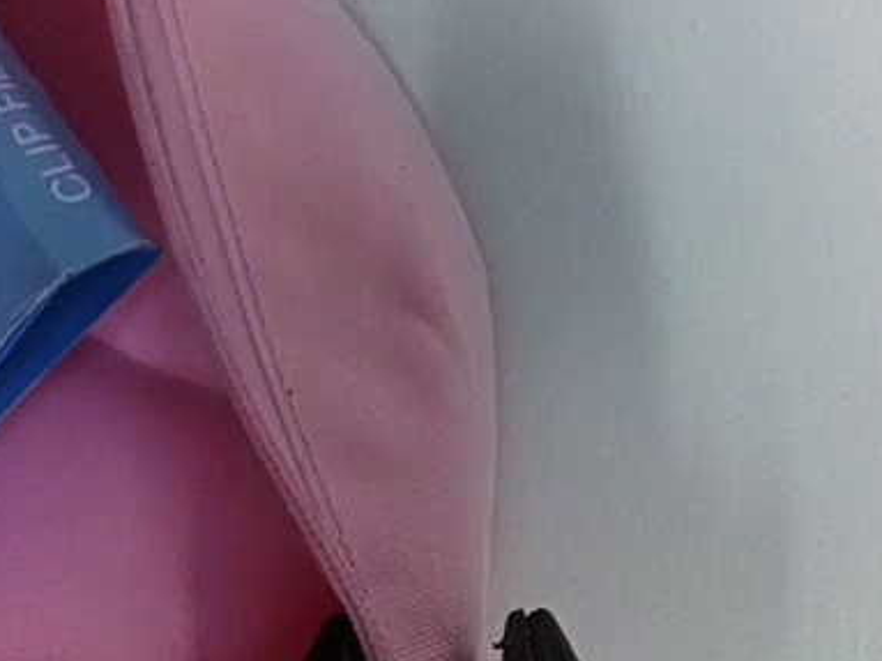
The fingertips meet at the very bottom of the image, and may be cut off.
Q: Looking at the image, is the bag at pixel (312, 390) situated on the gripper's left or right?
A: left
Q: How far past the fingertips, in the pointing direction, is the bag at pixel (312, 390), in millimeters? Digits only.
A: 15
